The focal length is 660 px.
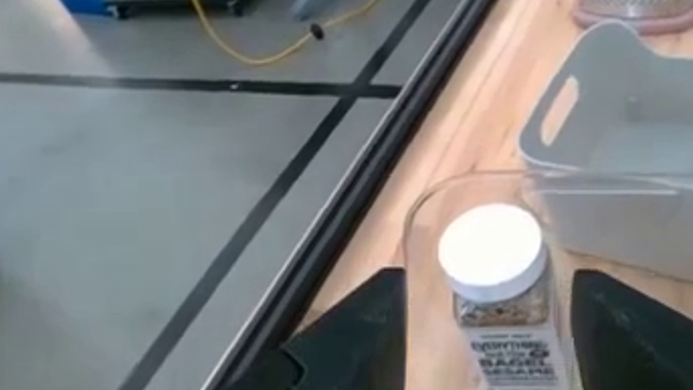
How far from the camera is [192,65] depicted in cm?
288.8

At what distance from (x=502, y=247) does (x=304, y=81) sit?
2240 mm

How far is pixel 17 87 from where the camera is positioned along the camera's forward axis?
10.955ft

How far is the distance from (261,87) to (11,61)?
1813mm

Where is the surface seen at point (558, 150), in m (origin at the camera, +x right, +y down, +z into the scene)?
(0.139, -0.029, 0.412)

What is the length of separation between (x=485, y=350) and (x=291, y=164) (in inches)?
72.00

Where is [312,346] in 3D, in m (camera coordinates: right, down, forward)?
(-0.004, 0.018, 0.078)

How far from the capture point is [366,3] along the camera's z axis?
9.039 feet

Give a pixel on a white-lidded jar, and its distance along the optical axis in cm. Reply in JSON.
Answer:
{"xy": [493, 302], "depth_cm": 27.2}

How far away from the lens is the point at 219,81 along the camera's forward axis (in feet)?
8.851

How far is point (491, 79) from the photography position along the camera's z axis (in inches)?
21.57

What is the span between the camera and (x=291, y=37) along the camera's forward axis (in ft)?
9.023

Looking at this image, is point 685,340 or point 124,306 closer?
point 685,340

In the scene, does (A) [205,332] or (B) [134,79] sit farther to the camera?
(B) [134,79]

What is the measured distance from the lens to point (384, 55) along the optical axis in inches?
94.58

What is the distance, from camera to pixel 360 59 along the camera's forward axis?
8.007ft

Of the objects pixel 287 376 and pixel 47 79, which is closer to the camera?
pixel 287 376

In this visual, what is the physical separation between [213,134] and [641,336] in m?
2.407
